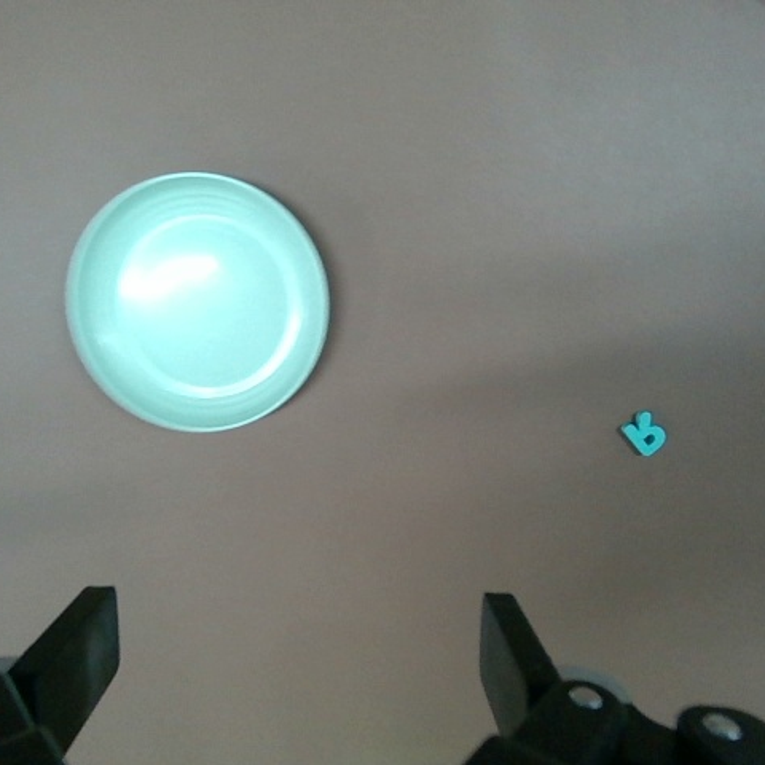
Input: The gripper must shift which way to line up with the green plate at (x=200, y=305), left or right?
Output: Confirmed: left.
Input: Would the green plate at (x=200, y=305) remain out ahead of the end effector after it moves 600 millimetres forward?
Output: No.
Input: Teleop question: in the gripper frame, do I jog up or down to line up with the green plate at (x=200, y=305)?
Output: The gripper should go up.
